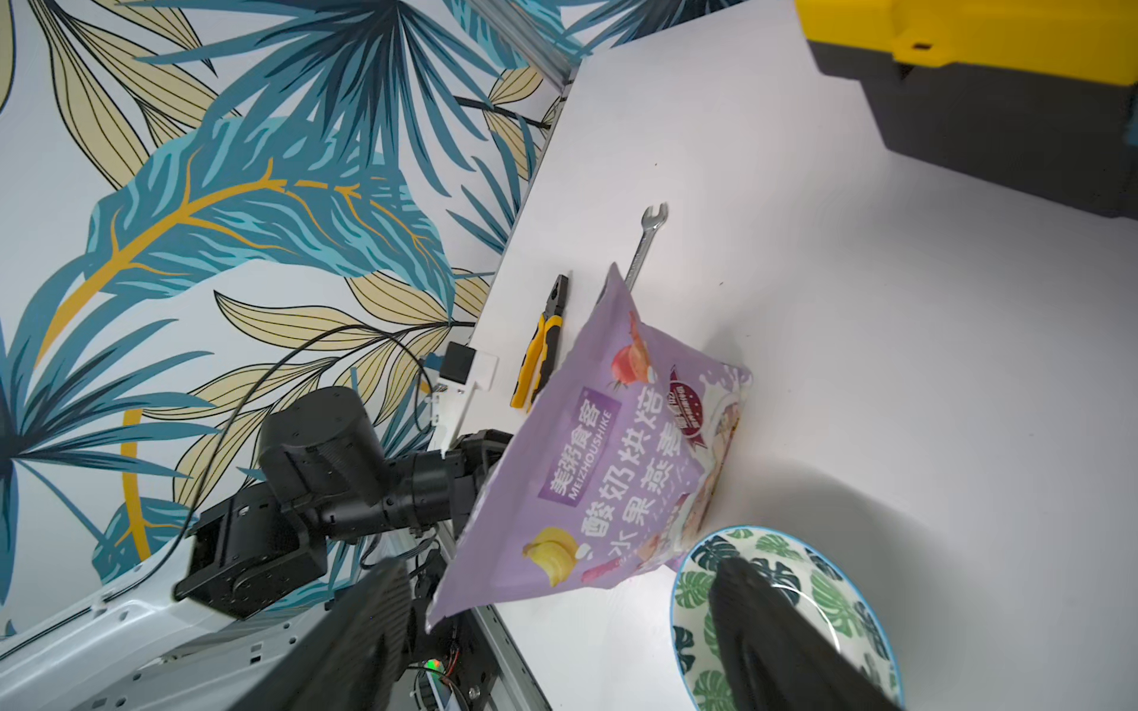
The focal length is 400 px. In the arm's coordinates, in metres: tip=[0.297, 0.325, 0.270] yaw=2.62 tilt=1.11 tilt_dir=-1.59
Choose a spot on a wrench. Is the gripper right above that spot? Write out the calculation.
Wrench: pixel (649, 220)
Going straight down, the gripper lands at: (815, 565)
Error right in the picture ≈ -0.098 m
Error up in the picture ≈ 0.322 m
Picture right, in the arm's axes = (cos(yaw), sin(yaw)) = (cos(2.62), sin(2.62)) = (-0.867, 0.498)
Picture up, in the arm's axes = (-sin(yaw), cos(yaw)) = (-0.498, -0.867)
Move = error right × picture right + error up × picture up = -0.098 × (-0.867, 0.498) + 0.322 × (-0.498, -0.867) = (-0.075, -0.328) m
New position = tip + move = (0.297, 0.325) + (-0.075, -0.328) = (0.222, -0.003) m
Distance to move = √((-0.075)² + (-0.328)²) = 0.336 m
Lined up (within 0.02 m)? 0.336 ≥ 0.02, so no
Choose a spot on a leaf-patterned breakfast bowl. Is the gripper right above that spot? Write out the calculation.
Leaf-patterned breakfast bowl: pixel (796, 569)
Going straight down, the gripper lands at: (815, 565)
Error right in the picture ≈ -0.016 m
Error up in the picture ≈ -0.002 m
Picture right, in the arm's axes = (cos(yaw), sin(yaw)) = (cos(2.62), sin(2.62)) = (-0.867, 0.498)
Picture up, in the arm's axes = (-sin(yaw), cos(yaw)) = (-0.498, -0.867)
Move = error right × picture right + error up × picture up = -0.016 × (-0.867, 0.498) + (-0.002) × (-0.498, -0.867) = (0.015, -0.006) m
New position = tip + move = (0.297, 0.325) + (0.015, -0.006) = (0.312, 0.319) m
Distance to move = √(0.015² + (-0.006)²) = 0.016 m
Lined up (within 0.02 m)? 0.016 < 0.02, so yes
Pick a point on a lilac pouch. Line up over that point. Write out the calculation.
Lilac pouch: pixel (594, 497)
Going straight down, the gripper lands at: (815, 565)
Error right in the picture ≈ -0.065 m
Error up in the picture ≈ 0.029 m
Picture right, in the arm's axes = (cos(yaw), sin(yaw)) = (cos(2.62), sin(2.62)) = (-0.867, 0.498)
Picture up, in the arm's axes = (-sin(yaw), cos(yaw)) = (-0.498, -0.867)
Move = error right × picture right + error up × picture up = -0.065 × (-0.867, 0.498) + 0.029 × (-0.498, -0.867) = (0.042, -0.058) m
New position = tip + move = (0.297, 0.325) + (0.042, -0.058) = (0.339, 0.267) m
Distance to move = √(0.042² + (-0.058)²) = 0.072 m
Already lined up (within 0.02 m)? 0.072 ≥ 0.02, so no
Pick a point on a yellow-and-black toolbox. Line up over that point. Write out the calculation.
Yellow-and-black toolbox: pixel (997, 85)
Going straight down, the gripper lands at: (815, 565)
Error right in the picture ≈ 0.132 m
Error up in the picture ≈ 0.177 m
Picture right, in the arm's axes = (cos(yaw), sin(yaw)) = (cos(2.62), sin(2.62)) = (-0.867, 0.498)
Picture up, in the arm's axes = (-sin(yaw), cos(yaw)) = (-0.498, -0.867)
Move = error right × picture right + error up × picture up = 0.132 × (-0.867, 0.498) + 0.177 × (-0.498, -0.867) = (-0.203, -0.088) m
New position = tip + move = (0.297, 0.325) + (-0.203, -0.088) = (0.094, 0.237) m
Distance to move = √((-0.203)² + (-0.088)²) = 0.221 m
Already lined up (within 0.02 m)? 0.221 ≥ 0.02, so no
